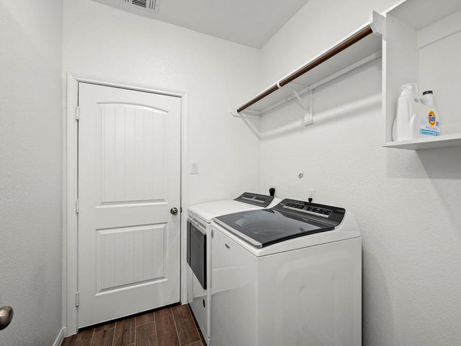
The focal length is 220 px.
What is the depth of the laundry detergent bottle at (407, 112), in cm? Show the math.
Edge pixels: (408, 83), (404, 140)
Real size ≈ 23.8 cm
Size in pixels = √((408 - 404)² + (140 - 83)²) = 57 px
Depth = focal length × real size / size in pixels = 220 × 23.8 / 57 = 91.9 cm
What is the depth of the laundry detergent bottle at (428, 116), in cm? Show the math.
Edge pixels: (430, 90), (429, 136)
Real size ≈ 19.3 cm
Size in pixels = √((430 - 429)² + (136 - 90)²) = 46 px
Depth = focal length × real size / size in pixels = 220 × 19.3 / 46 = 92.3 cm
